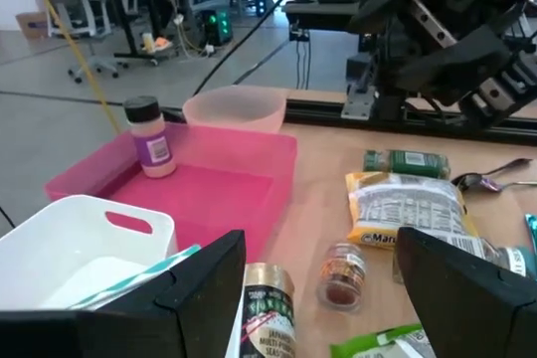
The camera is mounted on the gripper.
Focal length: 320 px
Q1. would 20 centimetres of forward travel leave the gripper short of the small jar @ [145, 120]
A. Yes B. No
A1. A

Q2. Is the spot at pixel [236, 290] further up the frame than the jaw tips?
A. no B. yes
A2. A

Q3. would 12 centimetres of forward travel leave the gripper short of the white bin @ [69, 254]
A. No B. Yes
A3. B

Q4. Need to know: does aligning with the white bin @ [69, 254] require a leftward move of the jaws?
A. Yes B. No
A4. A

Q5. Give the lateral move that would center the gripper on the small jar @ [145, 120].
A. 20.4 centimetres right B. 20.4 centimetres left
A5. B

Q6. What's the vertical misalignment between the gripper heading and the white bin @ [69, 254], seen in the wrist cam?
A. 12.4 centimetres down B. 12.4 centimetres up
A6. A

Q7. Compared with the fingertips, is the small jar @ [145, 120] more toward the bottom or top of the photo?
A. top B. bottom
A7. A

